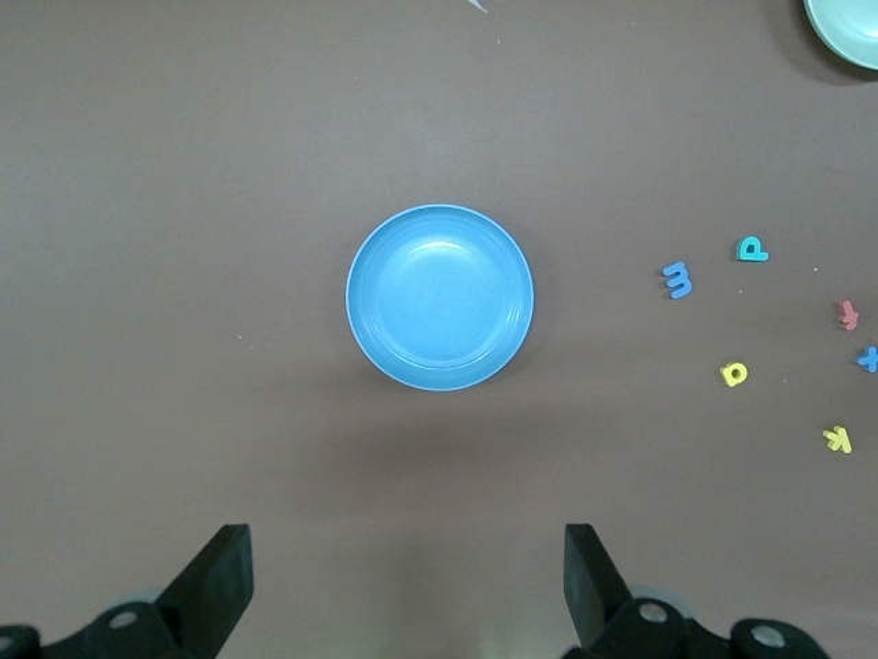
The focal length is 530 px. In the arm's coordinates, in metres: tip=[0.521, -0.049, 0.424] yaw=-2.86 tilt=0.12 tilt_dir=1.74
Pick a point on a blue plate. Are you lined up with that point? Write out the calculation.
Blue plate: pixel (441, 284)
Going straight down, the gripper lands at: (438, 311)
Gap right in the image ≈ 0.003 m
Gap up in the image ≈ 0.028 m
Image right, in the arm's axes = (cos(yaw), sin(yaw)) = (cos(-2.86), sin(-2.86)) = (-0.961, -0.278)
Image up, in the arm's axes = (-sin(yaw), cos(yaw)) = (0.278, -0.961)
Move = gap right × image right + gap up × image up = 0.003 × (-0.961, -0.278) + 0.028 × (0.278, -0.961) = (0.005, -0.028) m
Target = tip + move = (0.521, -0.049) + (0.005, -0.028) = (0.526, -0.077) m
Distance to move = √(0.005² + (-0.028)²) = 0.028 m
Lined up (within 0.02 m)? 0.028 ≥ 0.02, so no
